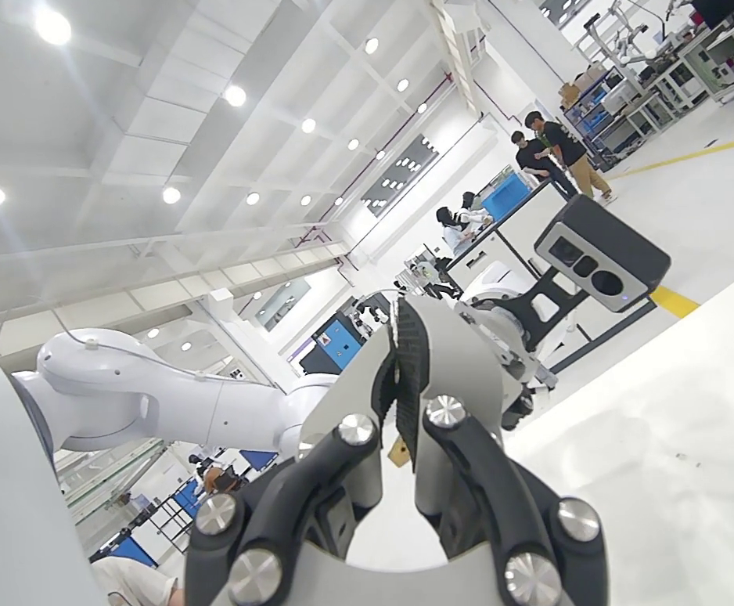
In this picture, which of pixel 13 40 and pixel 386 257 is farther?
pixel 386 257

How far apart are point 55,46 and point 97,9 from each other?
38.5 centimetres

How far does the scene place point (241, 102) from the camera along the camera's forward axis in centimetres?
384.9

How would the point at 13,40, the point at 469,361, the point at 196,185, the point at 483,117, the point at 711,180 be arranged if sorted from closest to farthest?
the point at 469,361, the point at 13,40, the point at 711,180, the point at 196,185, the point at 483,117

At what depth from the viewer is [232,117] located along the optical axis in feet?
13.12

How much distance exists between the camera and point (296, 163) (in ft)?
17.64

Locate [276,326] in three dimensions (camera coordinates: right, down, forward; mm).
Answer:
(-1417, 323, 5931)

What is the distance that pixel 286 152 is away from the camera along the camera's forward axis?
504.8 cm

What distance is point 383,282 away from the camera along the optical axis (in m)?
5.88

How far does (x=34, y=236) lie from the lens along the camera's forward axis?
3.38 m

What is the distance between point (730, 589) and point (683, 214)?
125.50 inches

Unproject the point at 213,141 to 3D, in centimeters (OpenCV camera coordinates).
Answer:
(-165.9, -176.9, 408.9)

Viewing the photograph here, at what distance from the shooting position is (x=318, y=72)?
172.96 inches

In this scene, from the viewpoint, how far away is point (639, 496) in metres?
0.30

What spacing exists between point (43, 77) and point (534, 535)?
3823 mm

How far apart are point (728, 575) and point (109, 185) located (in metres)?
4.48

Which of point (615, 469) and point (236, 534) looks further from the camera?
point (615, 469)

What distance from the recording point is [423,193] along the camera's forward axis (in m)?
5.92

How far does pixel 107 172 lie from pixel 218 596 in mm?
4216

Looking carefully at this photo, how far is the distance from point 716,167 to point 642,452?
3.58 metres

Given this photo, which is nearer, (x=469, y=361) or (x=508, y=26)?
(x=469, y=361)

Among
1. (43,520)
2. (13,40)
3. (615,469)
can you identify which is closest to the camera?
(43,520)

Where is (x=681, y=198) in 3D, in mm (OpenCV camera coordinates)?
(2467, -834, 2797)
